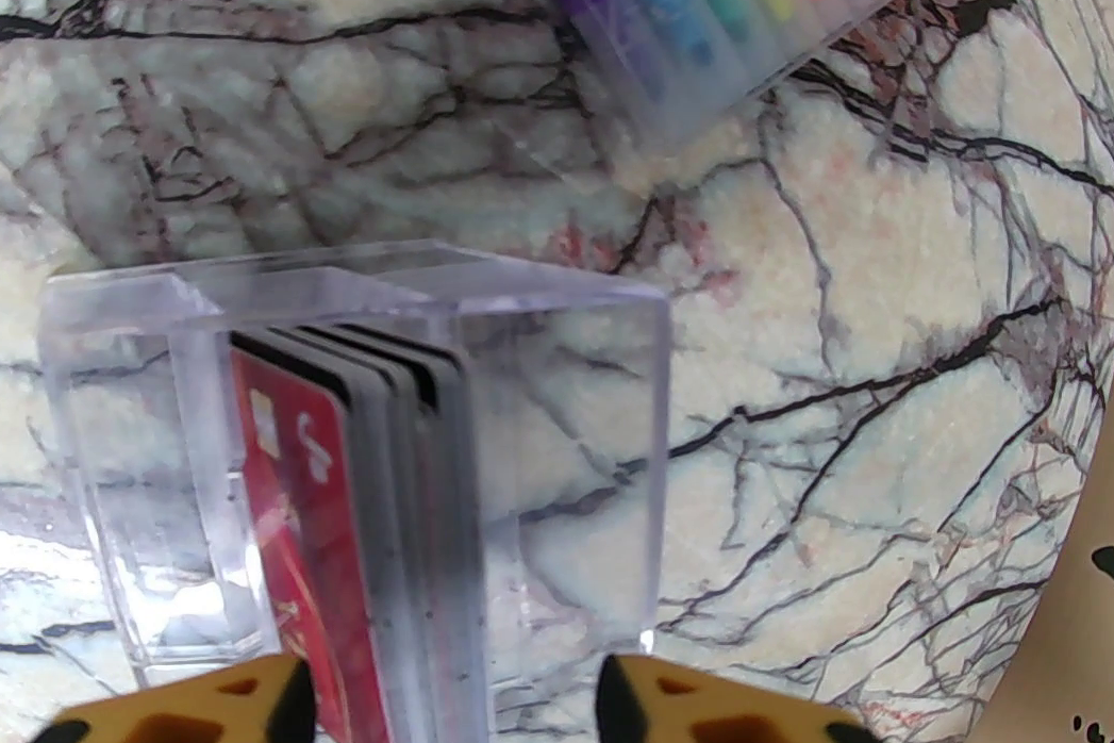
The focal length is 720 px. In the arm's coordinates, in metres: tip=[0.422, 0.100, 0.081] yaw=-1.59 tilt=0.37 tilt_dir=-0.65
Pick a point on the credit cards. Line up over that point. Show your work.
Credit cards: pixel (382, 539)
Going straight down, the gripper lands at: (470, 612)
Gap right in the image: about -0.011 m
Gap up in the image: about 0.015 m
Image right, in the arm's axes = (cos(yaw), sin(yaw)) = (cos(-1.59), sin(-1.59)) = (-0.019, -1.000)
Image up, in the arm's axes = (-sin(yaw), cos(yaw)) = (1.000, -0.019)
Move = gap right * image right + gap up * image up = -0.011 * (-0.019, -1.000) + 0.015 * (1.000, -0.019) = (0.015, 0.011) m
New position = tip + move = (0.422, 0.100) + (0.015, 0.011) = (0.437, 0.111) m
Distance to move = sqrt(0.015^2 + 0.011^2) = 0.019 m
Lined up before the move (within 0.02 m)? 0.019 < 0.02, so yes
